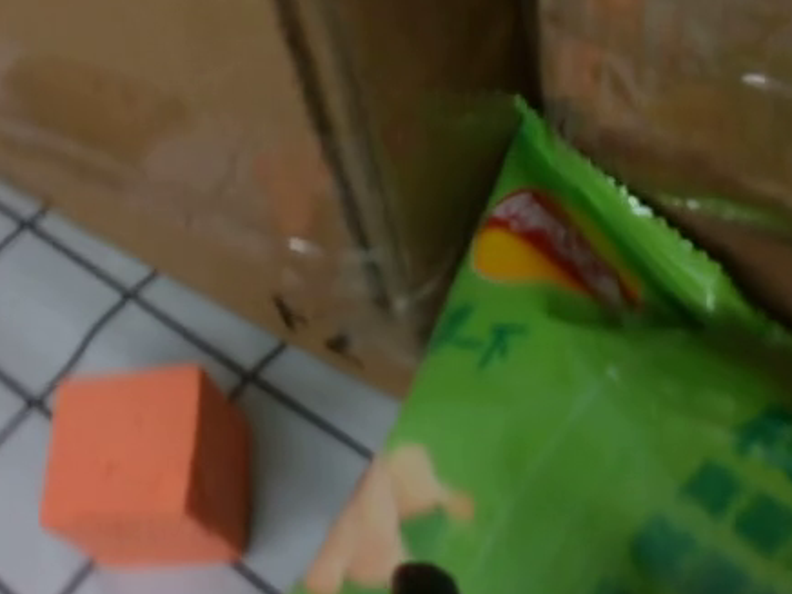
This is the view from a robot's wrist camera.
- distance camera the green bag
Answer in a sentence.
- Its depth is about 167 mm.
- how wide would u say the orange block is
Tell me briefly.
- 49 mm, roughly.
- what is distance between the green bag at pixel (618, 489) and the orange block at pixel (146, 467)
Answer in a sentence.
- They're about 112 mm apart.
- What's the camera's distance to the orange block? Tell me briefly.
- Roughly 242 mm.
